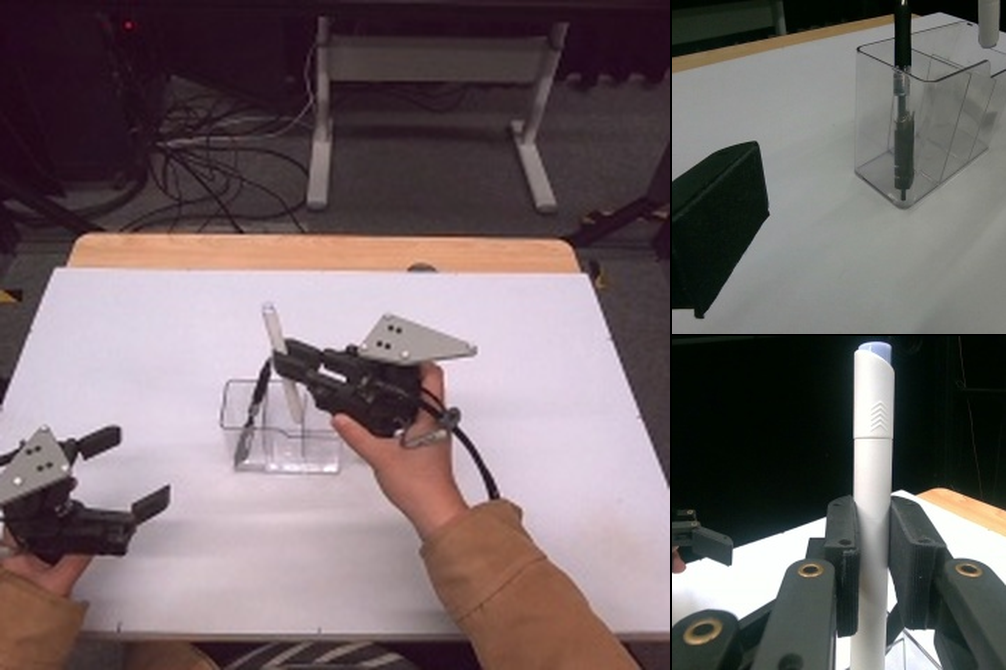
**Question:** Distance from camera: which is greater, the spot at x=769, y=58 or the pen at x=900, y=133?
**Answer:** The spot at x=769, y=58 is more distant.

**Question:** Can you tell how far the spot at x=879, y=212 is from the camera? (Unit: centimeters)
**Answer:** Roughly 21.7 centimetres.

**Question:** Which one's nearer, the spot at x=817, y=85 or the box at x=959, y=133?
**Answer:** Closer: the box at x=959, y=133

**Question:** which one is more distant the spot at x=955, y=110 or the spot at x=816, y=189
**Answer:** The spot at x=816, y=189 sits farther back.

**Question:** Is the spot at x=764, y=142 nearer to the camera than the spot at x=843, y=58, or the other way round?
**Answer:** It looks like the spot at x=764, y=142 is nearer.

